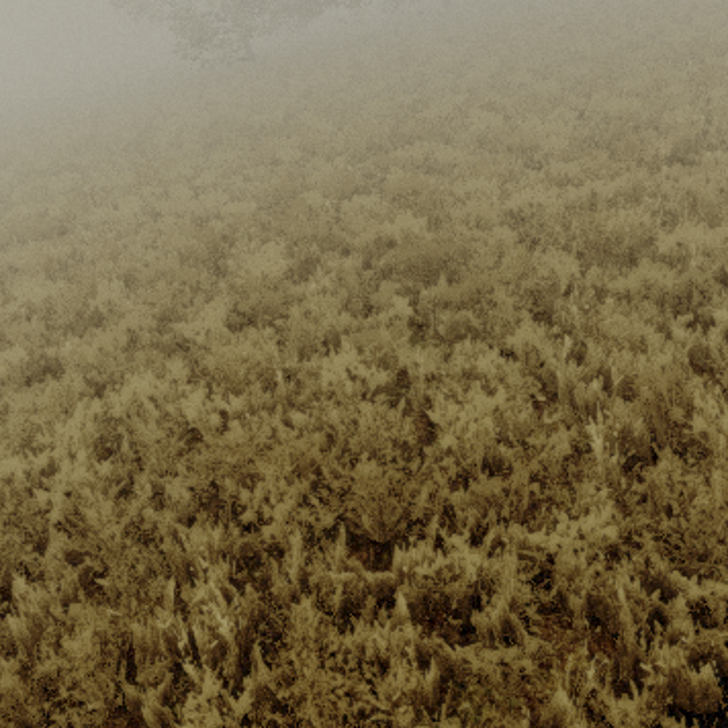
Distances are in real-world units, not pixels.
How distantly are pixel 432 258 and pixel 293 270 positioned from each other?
78.4 inches

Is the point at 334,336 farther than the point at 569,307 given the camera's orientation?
Yes

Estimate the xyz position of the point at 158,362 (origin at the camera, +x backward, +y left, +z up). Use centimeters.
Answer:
(-640, 208, 3)

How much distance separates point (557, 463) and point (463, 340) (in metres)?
1.93

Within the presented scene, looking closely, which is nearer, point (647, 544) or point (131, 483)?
point (647, 544)

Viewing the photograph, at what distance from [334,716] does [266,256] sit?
5.33m

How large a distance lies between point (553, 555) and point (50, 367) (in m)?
5.71

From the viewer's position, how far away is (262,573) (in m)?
4.46

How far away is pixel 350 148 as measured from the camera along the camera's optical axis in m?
12.2

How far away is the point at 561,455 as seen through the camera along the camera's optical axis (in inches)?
188

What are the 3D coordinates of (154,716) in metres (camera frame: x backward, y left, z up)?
(-3.60, 1.13, -1.83)

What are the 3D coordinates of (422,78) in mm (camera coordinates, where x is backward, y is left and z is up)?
(-17830, -1593, 8057)

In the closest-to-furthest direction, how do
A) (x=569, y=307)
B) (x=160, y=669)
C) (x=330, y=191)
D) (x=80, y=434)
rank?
(x=160, y=669)
(x=80, y=434)
(x=569, y=307)
(x=330, y=191)

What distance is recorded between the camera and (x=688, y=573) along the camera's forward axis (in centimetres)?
402

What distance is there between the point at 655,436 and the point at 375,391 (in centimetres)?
214

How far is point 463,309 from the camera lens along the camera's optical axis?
673 cm

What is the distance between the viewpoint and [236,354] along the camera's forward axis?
570cm

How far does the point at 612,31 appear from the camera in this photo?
2012cm

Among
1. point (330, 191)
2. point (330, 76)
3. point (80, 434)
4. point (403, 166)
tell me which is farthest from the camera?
point (330, 76)

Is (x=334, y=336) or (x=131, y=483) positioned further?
(x=334, y=336)

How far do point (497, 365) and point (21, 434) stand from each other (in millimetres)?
4204

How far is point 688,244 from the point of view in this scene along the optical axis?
6.71 m
